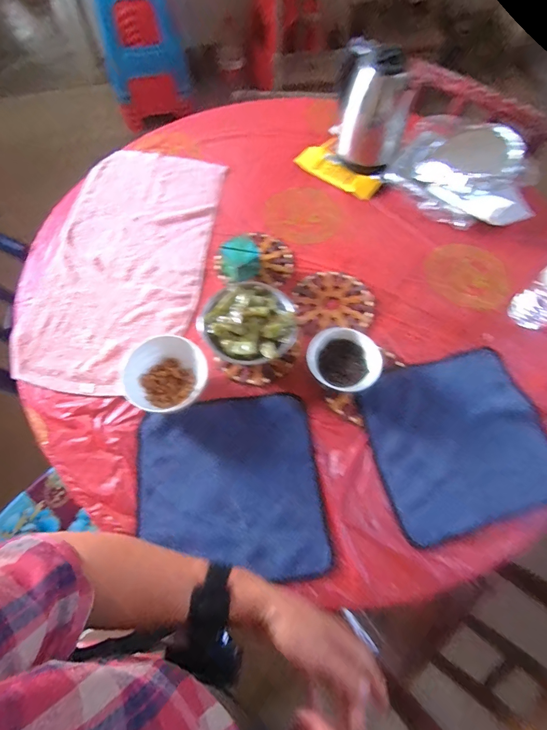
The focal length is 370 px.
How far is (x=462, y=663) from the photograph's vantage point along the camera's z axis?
2.465ft

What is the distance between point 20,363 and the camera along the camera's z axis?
2.333 ft

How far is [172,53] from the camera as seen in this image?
1.89 meters

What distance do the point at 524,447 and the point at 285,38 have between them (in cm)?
229.2

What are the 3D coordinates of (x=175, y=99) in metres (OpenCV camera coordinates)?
(-0.559, -1.517, 2.142)

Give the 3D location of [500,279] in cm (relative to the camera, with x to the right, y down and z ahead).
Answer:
(48.7, -18.4, 80.2)

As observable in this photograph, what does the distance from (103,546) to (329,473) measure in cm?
37.0

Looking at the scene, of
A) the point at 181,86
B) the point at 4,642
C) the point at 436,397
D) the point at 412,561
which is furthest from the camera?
the point at 181,86

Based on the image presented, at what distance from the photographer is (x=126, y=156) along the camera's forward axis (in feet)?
3.09

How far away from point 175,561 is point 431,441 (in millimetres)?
470

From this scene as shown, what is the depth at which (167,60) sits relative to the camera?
6.249 feet

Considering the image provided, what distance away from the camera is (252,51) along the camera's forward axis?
2.05m

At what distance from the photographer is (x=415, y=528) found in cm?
58.7

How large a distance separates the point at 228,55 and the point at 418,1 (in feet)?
3.50

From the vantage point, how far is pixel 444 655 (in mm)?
786

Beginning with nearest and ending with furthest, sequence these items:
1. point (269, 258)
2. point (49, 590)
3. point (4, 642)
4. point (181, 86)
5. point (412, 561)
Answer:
point (4, 642), point (49, 590), point (412, 561), point (269, 258), point (181, 86)

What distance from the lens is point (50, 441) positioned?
64.7 cm

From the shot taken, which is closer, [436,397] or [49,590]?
[49,590]

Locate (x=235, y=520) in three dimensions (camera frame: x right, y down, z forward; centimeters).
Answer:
(-5.9, 24.5, 59.0)

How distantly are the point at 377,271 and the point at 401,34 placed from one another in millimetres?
2097

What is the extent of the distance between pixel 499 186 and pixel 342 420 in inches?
23.95

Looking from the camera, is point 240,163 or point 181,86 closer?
point 240,163

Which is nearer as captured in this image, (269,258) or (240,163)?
(269,258)
